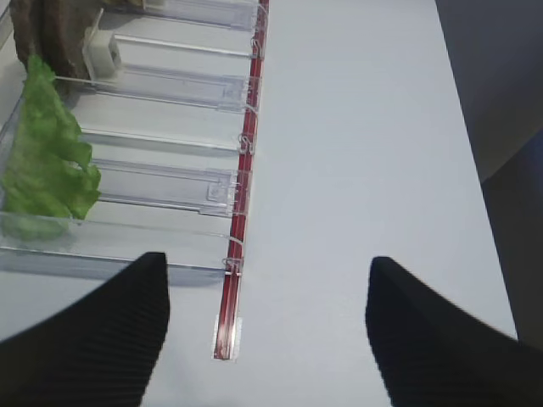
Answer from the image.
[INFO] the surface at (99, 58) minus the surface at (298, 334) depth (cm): 6
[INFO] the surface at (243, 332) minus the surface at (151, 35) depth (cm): -13
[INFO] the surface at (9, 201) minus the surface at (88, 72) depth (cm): -7
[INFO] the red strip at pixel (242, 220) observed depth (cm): 31
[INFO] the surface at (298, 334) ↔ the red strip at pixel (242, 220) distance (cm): 9
